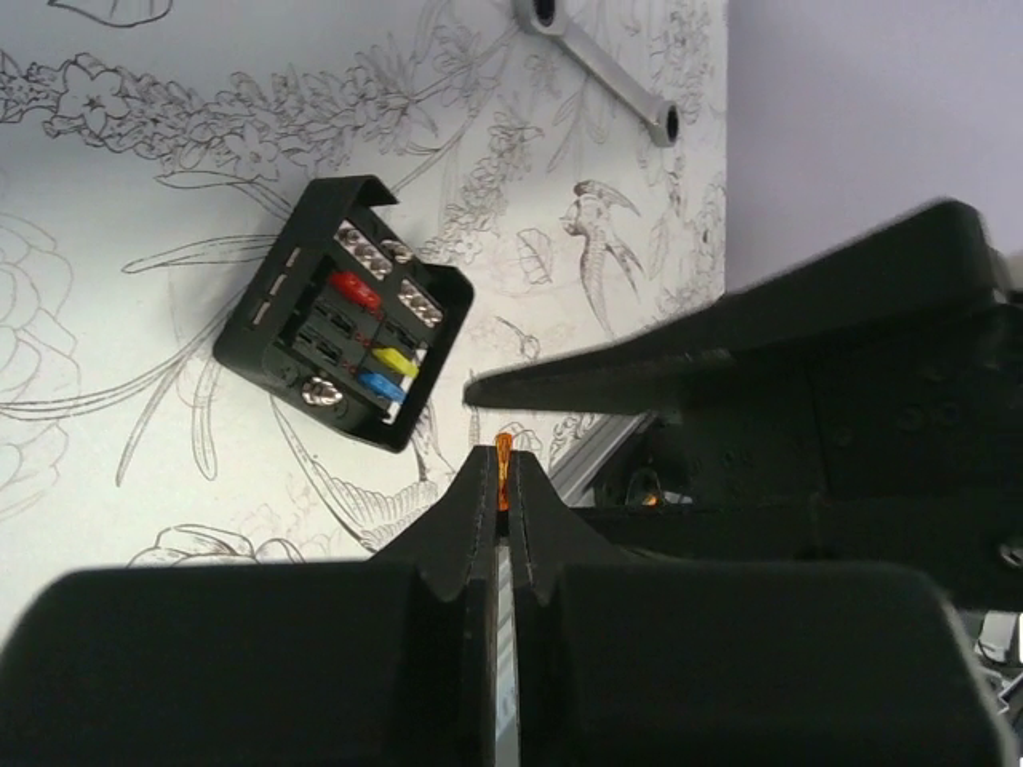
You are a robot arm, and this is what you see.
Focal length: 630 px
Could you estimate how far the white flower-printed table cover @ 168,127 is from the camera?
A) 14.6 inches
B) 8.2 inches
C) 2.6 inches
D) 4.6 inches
B

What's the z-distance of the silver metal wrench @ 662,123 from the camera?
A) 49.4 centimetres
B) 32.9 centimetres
A

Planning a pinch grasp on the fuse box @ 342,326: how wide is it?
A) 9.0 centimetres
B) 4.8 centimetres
A

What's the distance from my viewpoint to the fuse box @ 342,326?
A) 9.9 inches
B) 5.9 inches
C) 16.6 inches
A

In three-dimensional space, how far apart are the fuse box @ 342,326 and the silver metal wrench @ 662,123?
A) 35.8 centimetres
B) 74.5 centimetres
A

